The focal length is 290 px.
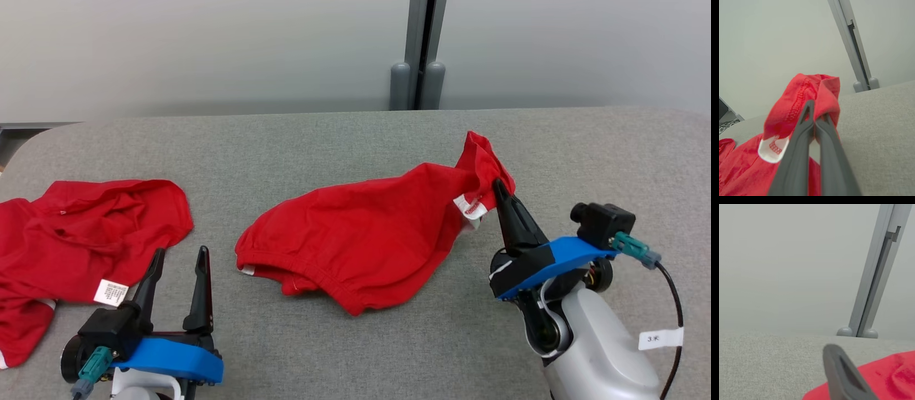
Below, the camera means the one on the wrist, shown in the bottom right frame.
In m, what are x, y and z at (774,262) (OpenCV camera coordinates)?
(-0.100, -0.091, 0.674)

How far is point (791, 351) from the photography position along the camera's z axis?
1.241ft

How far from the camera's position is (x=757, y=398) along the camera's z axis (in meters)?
0.273

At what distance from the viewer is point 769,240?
654 millimetres

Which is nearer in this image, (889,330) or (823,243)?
(823,243)

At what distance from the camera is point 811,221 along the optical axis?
0.656 meters

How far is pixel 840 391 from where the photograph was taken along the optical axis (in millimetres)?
83

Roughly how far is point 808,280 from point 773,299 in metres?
0.098

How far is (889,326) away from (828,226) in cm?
31.6

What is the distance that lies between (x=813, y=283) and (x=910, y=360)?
0.479m

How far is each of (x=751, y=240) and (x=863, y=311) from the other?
0.334 m

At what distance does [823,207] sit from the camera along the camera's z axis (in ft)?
2.136

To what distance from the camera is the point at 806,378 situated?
32.1 cm

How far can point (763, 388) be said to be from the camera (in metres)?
0.289

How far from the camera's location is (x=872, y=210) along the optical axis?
0.673m

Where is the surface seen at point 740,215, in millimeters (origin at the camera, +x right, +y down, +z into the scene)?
(-165, -188, 624)

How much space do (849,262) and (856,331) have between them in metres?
0.190

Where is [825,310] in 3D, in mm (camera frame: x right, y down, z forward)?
(21, 23, 742)

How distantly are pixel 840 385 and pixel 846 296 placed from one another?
2.155ft
